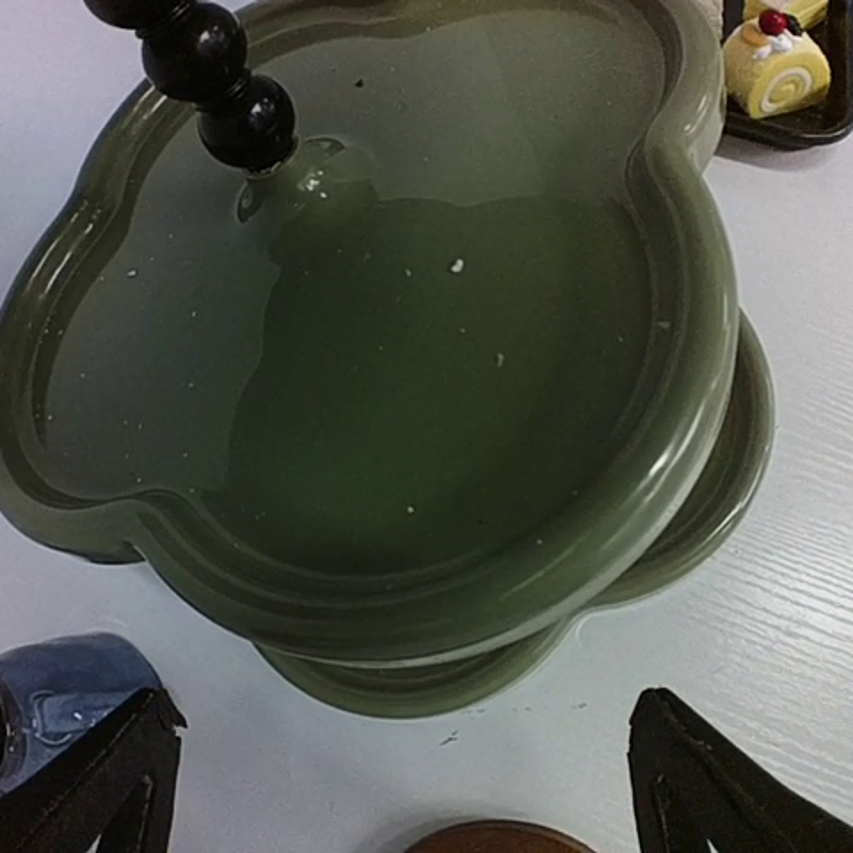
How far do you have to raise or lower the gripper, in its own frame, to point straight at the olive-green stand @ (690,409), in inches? The gripper should go 2.0in up.
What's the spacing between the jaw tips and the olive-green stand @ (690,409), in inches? Estimated at 2.7in.
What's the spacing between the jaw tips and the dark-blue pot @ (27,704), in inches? Estimated at 7.7in.
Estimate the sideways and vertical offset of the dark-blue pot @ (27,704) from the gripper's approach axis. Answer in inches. You'd move 6.1in left and 4.0in down.
